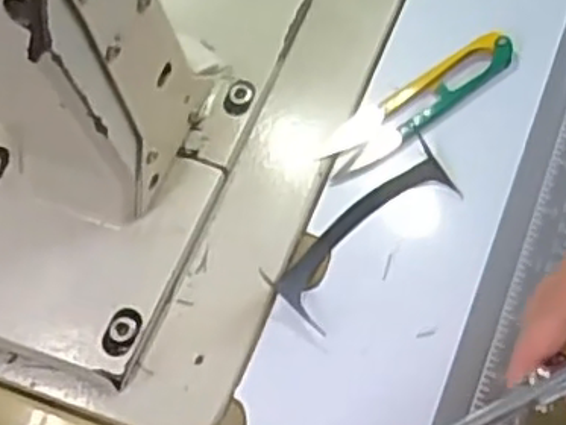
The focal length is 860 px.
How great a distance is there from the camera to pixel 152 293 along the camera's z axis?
36.9 cm

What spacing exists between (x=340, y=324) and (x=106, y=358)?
93 mm

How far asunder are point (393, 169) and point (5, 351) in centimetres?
17.5

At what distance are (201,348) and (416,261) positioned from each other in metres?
0.095

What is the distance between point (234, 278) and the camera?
0.374m

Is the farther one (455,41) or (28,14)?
(455,41)

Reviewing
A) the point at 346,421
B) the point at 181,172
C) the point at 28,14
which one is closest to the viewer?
the point at 28,14

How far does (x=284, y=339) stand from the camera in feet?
1.206

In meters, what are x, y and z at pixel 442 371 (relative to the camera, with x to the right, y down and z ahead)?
(0.065, 0.065, 0.348)

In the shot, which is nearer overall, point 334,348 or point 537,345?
point 537,345

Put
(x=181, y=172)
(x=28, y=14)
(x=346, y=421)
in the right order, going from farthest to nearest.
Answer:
(x=181, y=172), (x=346, y=421), (x=28, y=14)

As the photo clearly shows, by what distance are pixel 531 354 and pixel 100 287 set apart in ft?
0.600

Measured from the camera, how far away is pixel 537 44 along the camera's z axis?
0.388 m

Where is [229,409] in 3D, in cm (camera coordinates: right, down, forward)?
(-2.0, 7.8, 36.1)

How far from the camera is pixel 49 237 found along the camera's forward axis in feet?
1.251

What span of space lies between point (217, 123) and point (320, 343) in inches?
4.27

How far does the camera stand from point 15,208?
0.387 metres

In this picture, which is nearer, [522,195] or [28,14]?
[28,14]

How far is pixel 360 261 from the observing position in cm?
37.2

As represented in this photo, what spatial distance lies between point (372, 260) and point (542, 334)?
11.1 centimetres

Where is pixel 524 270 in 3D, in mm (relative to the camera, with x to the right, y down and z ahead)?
(104, 26, 364)

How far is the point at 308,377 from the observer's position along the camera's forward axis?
14.12 inches

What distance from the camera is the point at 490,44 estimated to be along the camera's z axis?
38.6 cm
